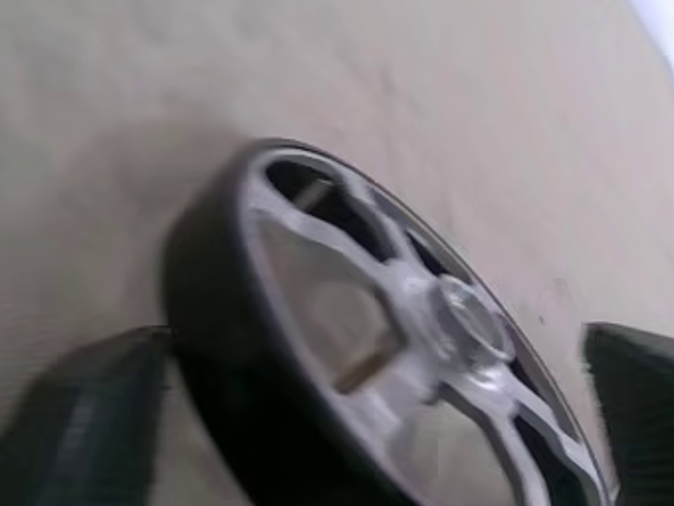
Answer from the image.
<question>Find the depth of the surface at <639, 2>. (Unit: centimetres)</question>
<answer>82.5 centimetres</answer>
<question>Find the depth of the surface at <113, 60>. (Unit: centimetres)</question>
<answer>14.2 centimetres</answer>
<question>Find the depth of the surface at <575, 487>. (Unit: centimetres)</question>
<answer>14.7 centimetres</answer>
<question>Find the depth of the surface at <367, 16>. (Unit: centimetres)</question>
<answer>24.6 centimetres</answer>
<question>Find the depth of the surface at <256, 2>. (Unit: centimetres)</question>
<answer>19.4 centimetres</answer>
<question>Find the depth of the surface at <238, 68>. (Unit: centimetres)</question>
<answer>17.6 centimetres</answer>
